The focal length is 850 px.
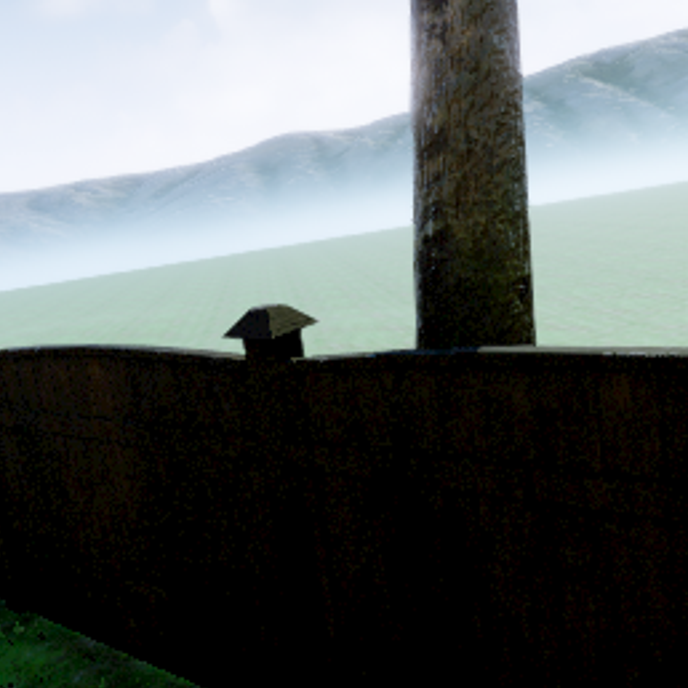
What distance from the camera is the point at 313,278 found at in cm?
3168

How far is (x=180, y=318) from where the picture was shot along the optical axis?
2485 centimetres

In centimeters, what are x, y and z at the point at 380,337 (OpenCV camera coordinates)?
(62, -11, 1618)

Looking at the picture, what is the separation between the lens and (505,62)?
3.67m

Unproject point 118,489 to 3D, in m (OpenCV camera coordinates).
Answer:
(-1.38, 0.88, 5.05)

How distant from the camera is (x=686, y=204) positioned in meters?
39.7

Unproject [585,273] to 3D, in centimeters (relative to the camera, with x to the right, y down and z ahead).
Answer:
(602, -176, 2232)

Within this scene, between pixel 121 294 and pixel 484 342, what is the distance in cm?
3576

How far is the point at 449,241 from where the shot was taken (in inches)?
146

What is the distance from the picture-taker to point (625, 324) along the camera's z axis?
14669mm

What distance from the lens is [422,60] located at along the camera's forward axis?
12.1 feet

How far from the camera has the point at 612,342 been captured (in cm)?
1295

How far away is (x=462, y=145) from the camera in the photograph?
364cm

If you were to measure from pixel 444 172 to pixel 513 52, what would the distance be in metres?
0.57
